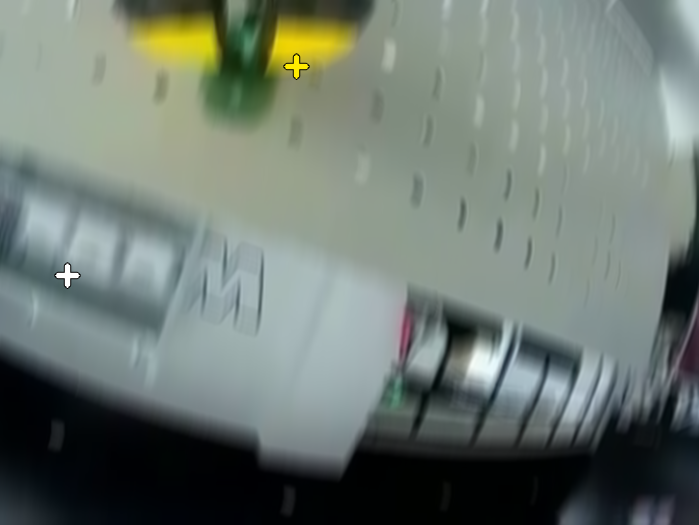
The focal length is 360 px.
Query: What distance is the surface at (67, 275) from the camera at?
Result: ~1928 millimeters
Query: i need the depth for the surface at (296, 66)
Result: ~120 millimeters
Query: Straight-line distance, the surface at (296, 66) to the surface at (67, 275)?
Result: ~2599 millimeters
